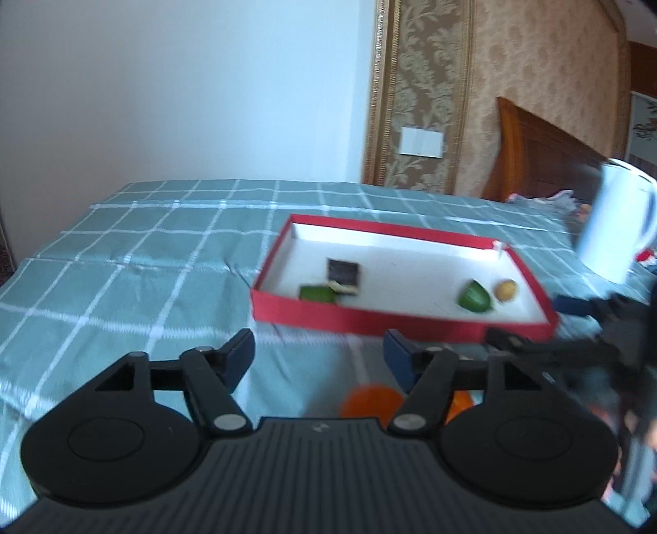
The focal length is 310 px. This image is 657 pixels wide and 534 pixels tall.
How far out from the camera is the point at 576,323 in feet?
0.94

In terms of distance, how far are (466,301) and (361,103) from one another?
0.71 metres

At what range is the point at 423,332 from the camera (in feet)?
0.82

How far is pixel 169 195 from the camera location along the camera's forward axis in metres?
0.54

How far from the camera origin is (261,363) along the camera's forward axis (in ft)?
0.74

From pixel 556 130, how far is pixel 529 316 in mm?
1489

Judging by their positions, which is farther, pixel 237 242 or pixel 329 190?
pixel 329 190

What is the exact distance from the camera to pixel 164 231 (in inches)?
15.90

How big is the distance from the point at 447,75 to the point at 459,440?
1069mm

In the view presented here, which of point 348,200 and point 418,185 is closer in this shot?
point 348,200

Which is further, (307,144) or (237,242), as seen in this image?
(307,144)

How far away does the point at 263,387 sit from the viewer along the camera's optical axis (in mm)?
205

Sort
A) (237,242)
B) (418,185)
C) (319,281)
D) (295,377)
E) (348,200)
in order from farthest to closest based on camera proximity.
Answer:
1. (418,185)
2. (348,200)
3. (237,242)
4. (319,281)
5. (295,377)

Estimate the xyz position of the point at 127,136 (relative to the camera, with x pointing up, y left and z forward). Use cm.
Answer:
(34.4, 53.5, 67.5)

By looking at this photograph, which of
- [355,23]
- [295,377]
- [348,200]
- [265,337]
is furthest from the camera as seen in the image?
[355,23]

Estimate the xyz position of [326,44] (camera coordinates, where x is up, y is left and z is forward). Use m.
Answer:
(0.627, -0.016, 0.732)

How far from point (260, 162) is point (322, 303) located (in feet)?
2.32

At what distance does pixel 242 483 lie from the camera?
4.2 cm

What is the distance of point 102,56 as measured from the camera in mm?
527

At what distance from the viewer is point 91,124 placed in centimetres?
61.1

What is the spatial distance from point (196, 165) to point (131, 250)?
0.52 metres

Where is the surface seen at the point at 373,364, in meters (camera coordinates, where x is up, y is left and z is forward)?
(-0.083, -0.042, 0.234)

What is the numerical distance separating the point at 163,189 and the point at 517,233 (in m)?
0.74
